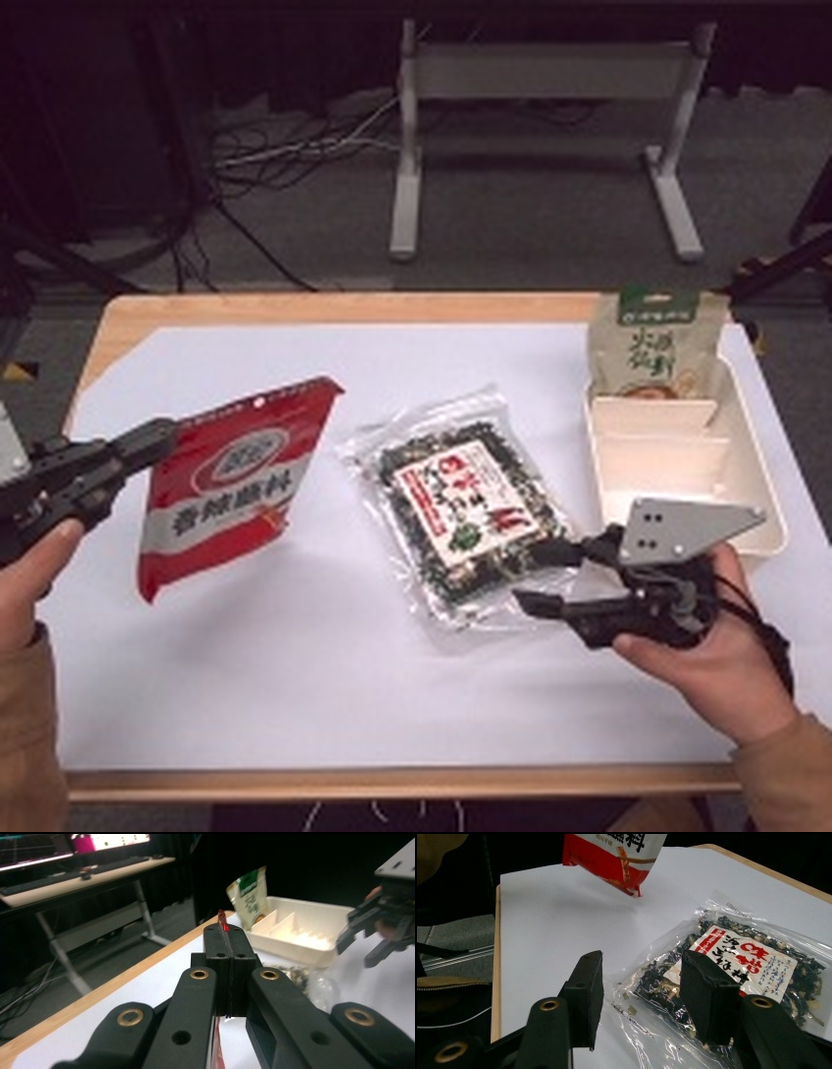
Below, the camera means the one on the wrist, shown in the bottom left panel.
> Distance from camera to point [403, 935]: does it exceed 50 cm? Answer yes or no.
no
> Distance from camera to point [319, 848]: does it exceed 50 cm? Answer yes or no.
yes
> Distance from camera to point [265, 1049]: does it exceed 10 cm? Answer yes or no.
no
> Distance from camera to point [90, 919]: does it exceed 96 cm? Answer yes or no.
yes
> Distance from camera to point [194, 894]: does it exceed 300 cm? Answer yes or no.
no
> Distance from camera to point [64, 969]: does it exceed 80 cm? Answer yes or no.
yes
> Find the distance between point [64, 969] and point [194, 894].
~128.6 cm
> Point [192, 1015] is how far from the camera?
~5.9 cm
